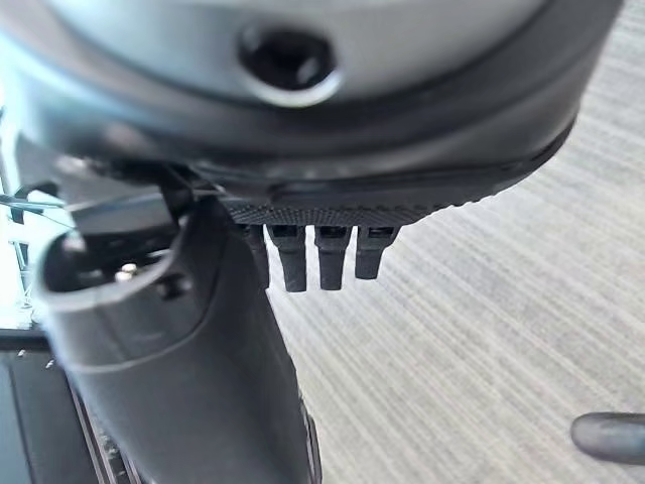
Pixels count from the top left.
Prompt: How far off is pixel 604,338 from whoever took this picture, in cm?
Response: 48.1 cm, roughly.

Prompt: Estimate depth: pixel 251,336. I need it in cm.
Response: 6.5 cm, roughly.

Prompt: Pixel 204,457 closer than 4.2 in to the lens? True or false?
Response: True

